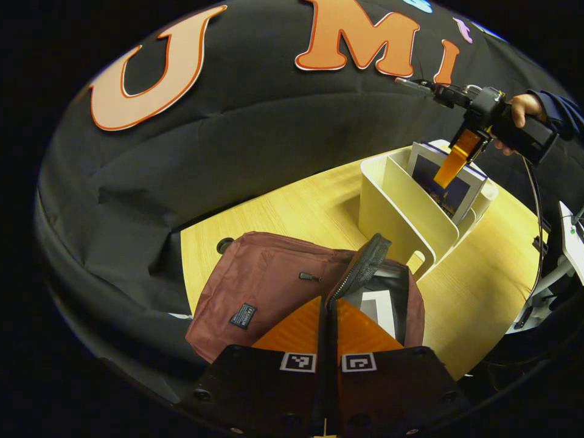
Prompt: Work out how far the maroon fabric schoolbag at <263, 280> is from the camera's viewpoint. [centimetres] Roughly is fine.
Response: 31

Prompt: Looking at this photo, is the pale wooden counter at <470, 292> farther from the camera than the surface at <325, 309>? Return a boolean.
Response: true

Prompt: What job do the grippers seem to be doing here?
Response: Packing or unpacking a bag

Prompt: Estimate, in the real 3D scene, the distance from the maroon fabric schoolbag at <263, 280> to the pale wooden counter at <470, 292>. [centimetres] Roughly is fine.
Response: 45

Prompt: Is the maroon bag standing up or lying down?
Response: Lying down

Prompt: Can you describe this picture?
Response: A wide-angle view shows a gripper with orange fingers at a maroon bag on a light wooden table, while a person holds another gripper over a pale file organizer, with large orange letters on a black backdrop behind.

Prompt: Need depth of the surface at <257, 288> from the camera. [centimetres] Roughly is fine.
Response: 30

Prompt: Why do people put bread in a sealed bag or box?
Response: It keeps the bread from drying out and going stale too quickly.

